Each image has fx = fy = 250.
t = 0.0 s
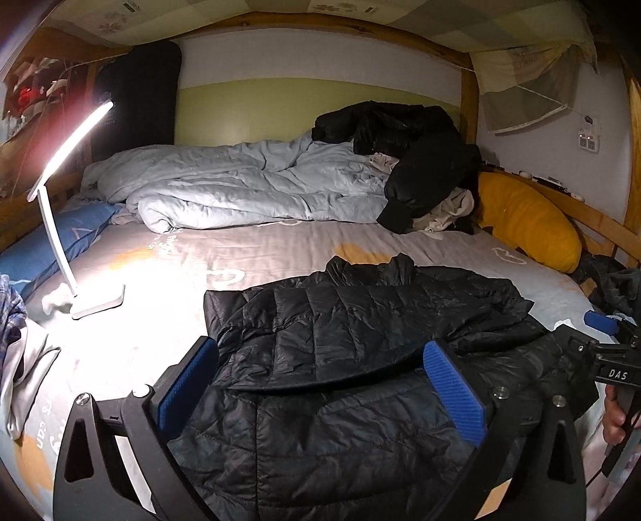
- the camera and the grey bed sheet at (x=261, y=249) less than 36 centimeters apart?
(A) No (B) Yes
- (A)
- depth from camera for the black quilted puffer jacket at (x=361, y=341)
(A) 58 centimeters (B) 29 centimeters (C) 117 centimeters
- (B)
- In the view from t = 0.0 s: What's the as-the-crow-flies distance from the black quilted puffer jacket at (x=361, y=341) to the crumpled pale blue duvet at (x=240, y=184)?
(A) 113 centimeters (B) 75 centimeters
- (B)
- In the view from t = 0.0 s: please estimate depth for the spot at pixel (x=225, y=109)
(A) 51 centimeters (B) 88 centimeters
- (B)
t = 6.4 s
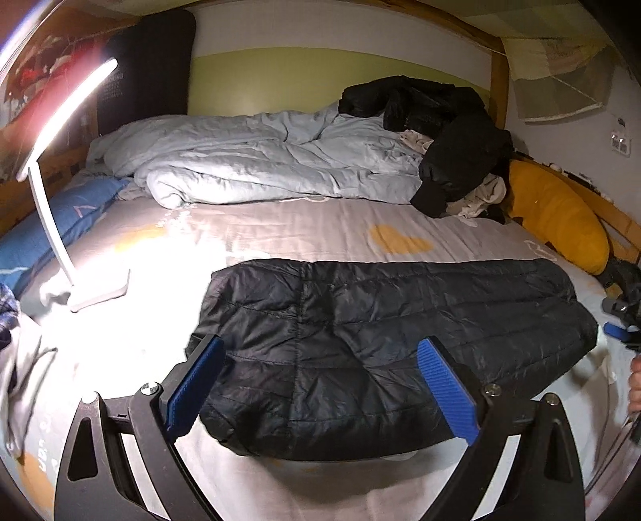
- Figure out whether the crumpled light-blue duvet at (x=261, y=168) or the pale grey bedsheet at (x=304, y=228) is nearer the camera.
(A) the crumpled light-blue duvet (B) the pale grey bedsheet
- (B)
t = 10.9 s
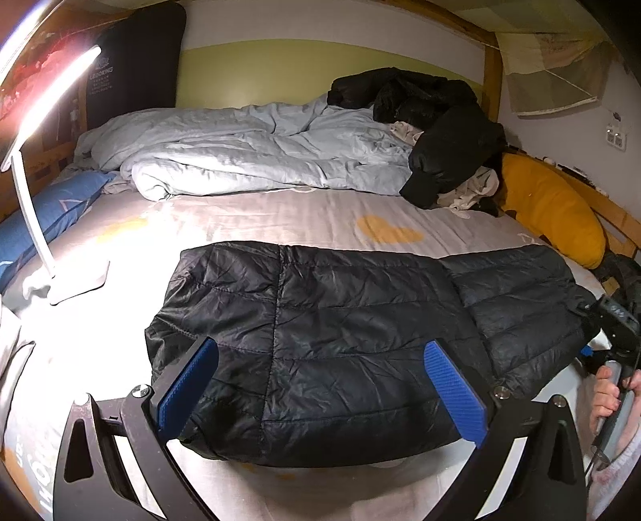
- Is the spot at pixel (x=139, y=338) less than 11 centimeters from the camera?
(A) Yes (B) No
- (B)
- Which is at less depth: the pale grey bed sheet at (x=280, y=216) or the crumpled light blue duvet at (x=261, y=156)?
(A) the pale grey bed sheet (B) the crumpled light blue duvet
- (A)
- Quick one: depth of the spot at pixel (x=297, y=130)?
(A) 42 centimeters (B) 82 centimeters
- (B)
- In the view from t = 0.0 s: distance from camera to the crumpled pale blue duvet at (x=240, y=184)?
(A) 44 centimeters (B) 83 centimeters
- (B)
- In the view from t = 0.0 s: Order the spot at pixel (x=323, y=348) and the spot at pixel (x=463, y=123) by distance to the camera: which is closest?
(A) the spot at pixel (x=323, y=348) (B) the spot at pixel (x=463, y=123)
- (A)
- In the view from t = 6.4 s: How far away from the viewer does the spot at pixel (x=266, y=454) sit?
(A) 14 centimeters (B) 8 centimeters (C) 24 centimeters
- (A)
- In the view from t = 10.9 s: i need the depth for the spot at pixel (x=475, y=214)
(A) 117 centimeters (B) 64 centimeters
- (B)
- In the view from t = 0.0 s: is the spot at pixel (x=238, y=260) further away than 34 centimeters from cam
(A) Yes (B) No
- (A)
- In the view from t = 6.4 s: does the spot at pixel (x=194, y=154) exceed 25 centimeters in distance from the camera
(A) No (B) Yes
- (B)
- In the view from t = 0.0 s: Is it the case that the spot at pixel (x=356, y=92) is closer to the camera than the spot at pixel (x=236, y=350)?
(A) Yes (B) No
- (B)
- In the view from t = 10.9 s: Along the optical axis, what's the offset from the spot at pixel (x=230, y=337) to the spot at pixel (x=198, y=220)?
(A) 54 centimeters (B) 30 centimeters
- (B)
